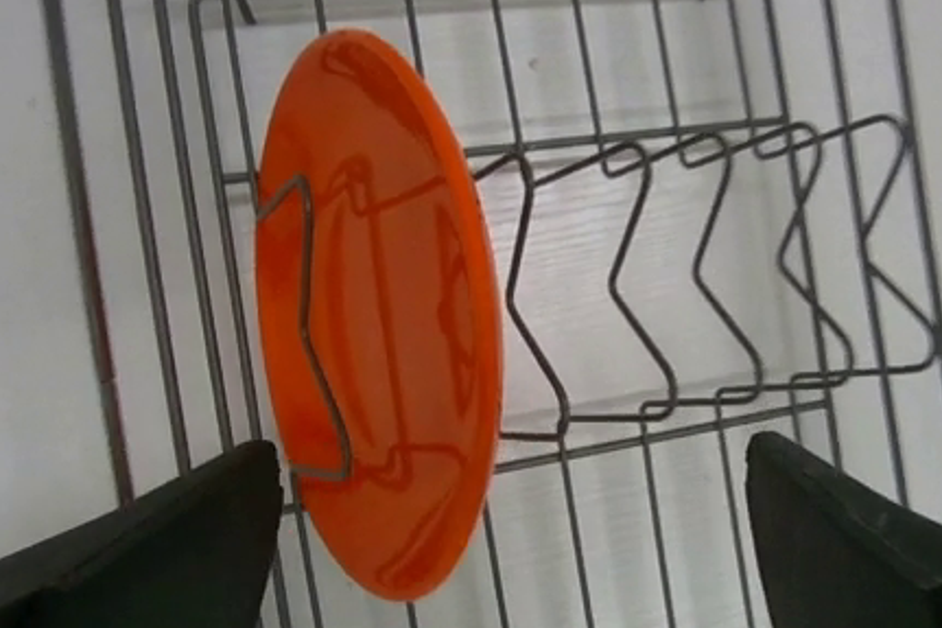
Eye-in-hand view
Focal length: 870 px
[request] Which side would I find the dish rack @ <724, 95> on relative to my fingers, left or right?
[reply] right
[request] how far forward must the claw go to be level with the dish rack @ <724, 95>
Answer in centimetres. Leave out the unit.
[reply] 21.4
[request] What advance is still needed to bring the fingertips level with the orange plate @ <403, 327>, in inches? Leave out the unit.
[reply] 2.1
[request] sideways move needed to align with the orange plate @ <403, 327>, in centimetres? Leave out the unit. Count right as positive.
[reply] -2.7
